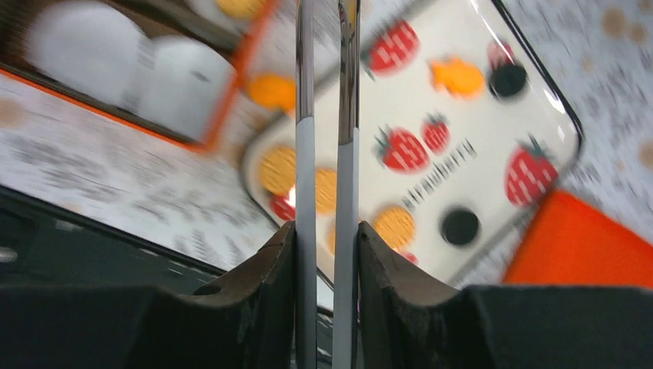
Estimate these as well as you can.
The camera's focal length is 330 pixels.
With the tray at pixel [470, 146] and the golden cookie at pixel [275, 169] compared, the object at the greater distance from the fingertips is the tray.
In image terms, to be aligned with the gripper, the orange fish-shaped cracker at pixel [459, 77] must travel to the left.
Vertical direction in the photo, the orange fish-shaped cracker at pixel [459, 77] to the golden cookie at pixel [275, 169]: down.
